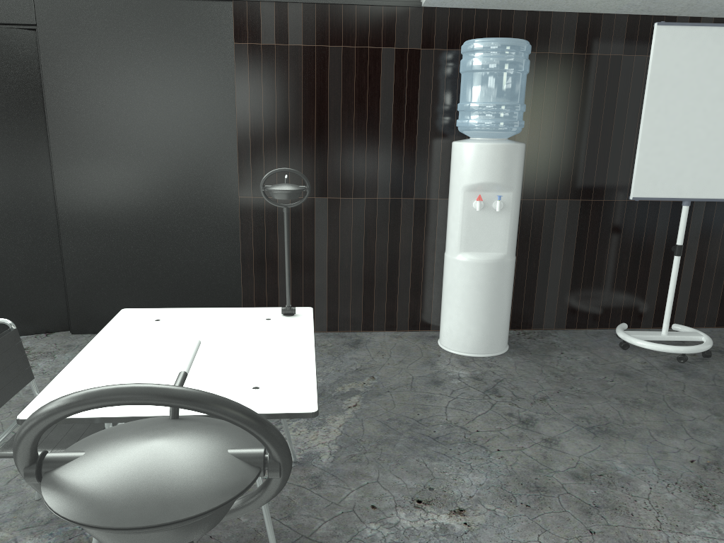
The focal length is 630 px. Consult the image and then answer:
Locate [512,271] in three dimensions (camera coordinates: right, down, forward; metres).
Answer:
(0.88, 0.00, 3.67)

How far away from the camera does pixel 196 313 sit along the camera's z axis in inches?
89.0

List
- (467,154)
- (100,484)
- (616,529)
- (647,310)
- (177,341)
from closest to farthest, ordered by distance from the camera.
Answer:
1. (100,484)
2. (177,341)
3. (616,529)
4. (467,154)
5. (647,310)

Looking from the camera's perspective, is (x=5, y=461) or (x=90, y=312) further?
(x=90, y=312)

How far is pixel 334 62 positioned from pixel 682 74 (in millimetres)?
1958

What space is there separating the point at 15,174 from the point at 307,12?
195cm

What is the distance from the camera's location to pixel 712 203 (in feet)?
13.4

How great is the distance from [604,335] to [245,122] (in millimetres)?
2675

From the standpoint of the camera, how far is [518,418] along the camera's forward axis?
2.95 meters

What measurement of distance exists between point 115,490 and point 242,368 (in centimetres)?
147

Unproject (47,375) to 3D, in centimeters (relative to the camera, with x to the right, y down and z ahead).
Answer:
(-167, 55, 334)

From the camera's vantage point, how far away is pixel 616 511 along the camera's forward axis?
2265mm

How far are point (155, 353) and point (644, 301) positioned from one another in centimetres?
347

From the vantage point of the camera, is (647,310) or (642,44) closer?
(642,44)

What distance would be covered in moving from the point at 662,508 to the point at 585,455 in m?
0.39

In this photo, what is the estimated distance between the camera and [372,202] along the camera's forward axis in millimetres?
3890

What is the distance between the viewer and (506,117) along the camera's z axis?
339 centimetres

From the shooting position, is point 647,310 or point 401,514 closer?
point 401,514

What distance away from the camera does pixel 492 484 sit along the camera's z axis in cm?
242

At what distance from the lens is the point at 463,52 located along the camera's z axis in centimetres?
345

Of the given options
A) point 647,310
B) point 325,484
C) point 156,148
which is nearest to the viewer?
point 325,484

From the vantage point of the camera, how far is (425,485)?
240 cm

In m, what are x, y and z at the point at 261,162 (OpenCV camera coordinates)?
(-0.61, -0.66, 3.77)
